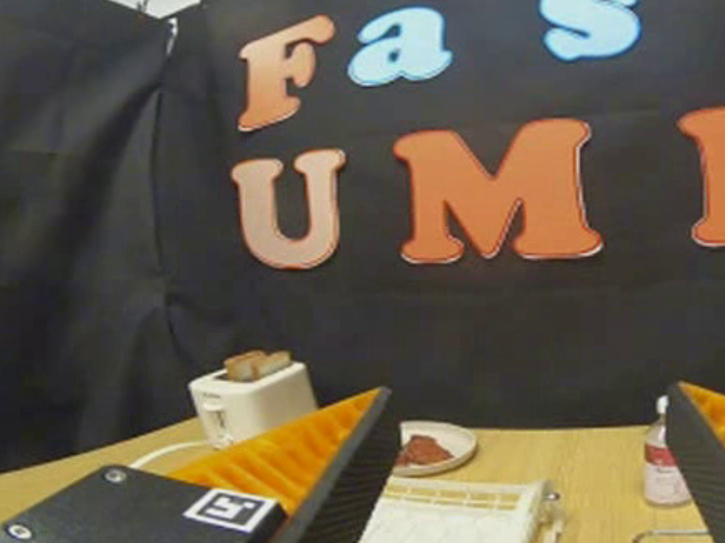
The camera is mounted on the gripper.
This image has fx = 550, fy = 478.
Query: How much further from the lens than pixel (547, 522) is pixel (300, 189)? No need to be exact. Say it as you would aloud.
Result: Five hundred fifty millimetres.
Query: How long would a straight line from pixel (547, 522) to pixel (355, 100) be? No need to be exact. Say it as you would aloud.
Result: Eight hundred seventy-six millimetres.
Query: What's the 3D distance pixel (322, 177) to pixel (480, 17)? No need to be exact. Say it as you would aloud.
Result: Four hundred sixty millimetres.
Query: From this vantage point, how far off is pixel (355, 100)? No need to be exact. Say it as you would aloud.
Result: One thousand ten millimetres.
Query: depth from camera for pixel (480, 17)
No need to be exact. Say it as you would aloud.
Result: Eight hundred eighty-one millimetres.
